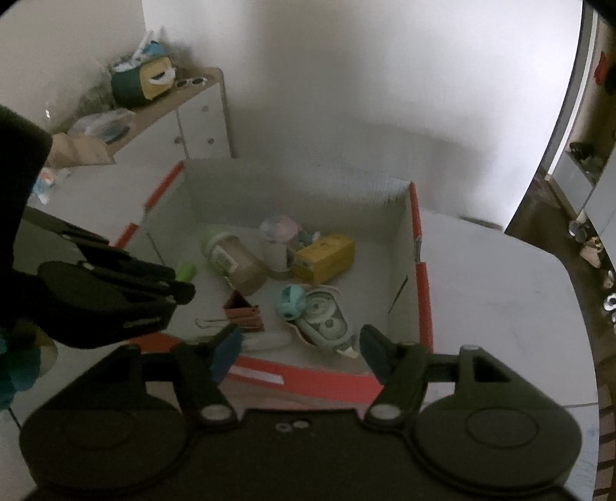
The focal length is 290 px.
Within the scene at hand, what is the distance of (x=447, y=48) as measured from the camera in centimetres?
62.2

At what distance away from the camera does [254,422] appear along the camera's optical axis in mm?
58

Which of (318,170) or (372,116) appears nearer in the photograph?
(318,170)

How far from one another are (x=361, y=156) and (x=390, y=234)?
797mm

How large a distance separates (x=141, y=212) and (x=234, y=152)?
83.6cm

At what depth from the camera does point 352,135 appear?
3.186 ft

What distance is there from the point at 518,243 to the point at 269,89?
3.051ft

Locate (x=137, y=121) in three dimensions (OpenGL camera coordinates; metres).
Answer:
(-0.460, 0.393, -0.629)

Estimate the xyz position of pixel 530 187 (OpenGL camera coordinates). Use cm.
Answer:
(194.0, 63.8, -180.2)

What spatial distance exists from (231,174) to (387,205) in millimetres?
182

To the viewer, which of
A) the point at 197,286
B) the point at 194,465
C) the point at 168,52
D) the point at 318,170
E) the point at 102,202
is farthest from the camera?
the point at 168,52

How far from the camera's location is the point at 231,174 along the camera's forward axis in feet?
1.036

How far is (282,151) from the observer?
109.8cm

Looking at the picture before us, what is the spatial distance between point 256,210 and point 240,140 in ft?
2.937

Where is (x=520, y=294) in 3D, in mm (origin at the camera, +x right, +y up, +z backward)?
(298, -43, -307)

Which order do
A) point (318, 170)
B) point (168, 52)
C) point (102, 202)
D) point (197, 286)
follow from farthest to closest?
point (168, 52), point (102, 202), point (197, 286), point (318, 170)

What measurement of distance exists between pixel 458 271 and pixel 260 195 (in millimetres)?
269

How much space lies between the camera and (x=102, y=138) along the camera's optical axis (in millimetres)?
520

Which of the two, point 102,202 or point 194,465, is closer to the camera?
point 194,465

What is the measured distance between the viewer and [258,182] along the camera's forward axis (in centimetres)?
32.0

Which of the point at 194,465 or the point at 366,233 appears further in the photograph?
the point at 366,233

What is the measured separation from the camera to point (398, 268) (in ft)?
0.945

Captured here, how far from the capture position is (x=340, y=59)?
2.507 feet
